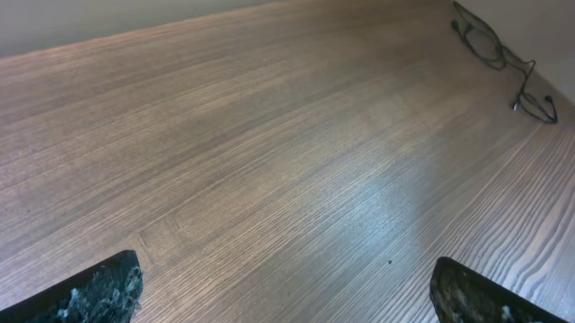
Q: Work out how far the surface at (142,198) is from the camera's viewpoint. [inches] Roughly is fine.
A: Approximately 13 inches.
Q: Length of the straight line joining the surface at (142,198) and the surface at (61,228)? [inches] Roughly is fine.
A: Approximately 3 inches.
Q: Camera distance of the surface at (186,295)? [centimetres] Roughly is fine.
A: Approximately 30 centimetres.
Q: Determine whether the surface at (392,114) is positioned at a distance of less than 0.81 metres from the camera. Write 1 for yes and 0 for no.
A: 1
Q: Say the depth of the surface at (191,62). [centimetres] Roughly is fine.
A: Approximately 45 centimetres.
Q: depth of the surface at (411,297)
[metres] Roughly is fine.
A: Approximately 0.37 metres.
